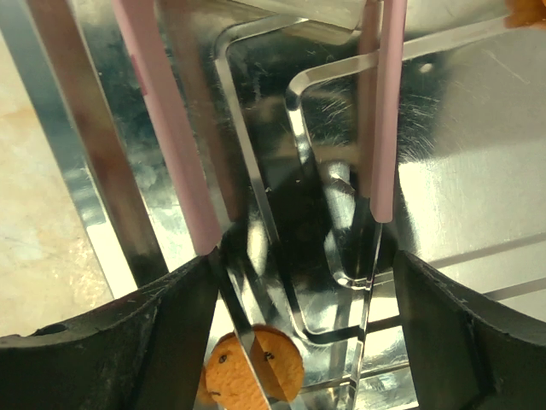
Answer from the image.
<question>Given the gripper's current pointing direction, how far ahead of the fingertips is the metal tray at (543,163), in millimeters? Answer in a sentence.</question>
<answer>Along where the gripper points, the separation between its tips and the metal tray at (543,163) is 28 mm.</answer>
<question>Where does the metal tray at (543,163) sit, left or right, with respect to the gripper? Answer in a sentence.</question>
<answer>From the hand's current position, the metal tray at (543,163) is to the right.</answer>
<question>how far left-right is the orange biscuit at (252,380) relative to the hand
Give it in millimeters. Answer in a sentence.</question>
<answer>The left/right gap between the gripper fingers and the orange biscuit at (252,380) measures 23 mm left.</answer>
